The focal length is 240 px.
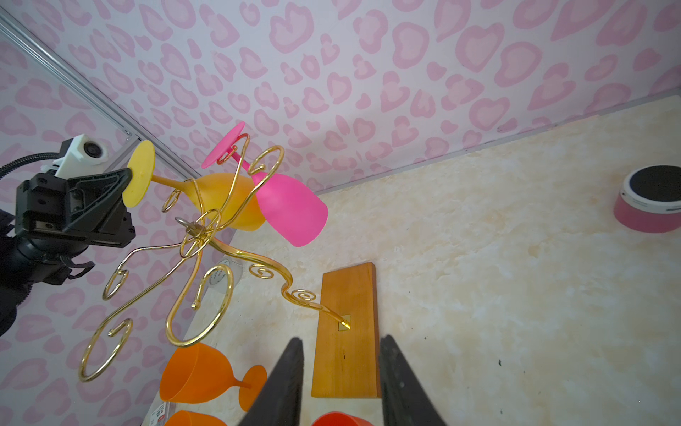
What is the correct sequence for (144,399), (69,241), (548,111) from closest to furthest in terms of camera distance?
(69,241) → (548,111) → (144,399)

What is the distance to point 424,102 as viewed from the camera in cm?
51.4

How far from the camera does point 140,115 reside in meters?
0.708

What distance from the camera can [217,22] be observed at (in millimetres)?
485

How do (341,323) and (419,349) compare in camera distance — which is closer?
(419,349)

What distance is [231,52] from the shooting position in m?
0.522

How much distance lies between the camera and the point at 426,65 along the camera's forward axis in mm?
462

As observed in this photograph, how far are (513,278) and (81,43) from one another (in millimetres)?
1031

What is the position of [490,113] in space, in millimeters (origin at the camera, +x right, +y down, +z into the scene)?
(320, -199, 502)

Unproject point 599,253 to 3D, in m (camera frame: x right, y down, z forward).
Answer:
(0.359, 0.050, 0.325)

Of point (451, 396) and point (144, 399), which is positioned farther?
point (144, 399)

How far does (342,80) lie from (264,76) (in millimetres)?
183

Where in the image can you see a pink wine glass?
(291, 206)

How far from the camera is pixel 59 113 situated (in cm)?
61.4

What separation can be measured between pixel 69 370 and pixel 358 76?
36.54 inches

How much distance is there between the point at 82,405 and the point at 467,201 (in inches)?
39.17

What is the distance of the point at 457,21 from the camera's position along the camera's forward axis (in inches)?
15.87

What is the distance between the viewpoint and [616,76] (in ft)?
1.351
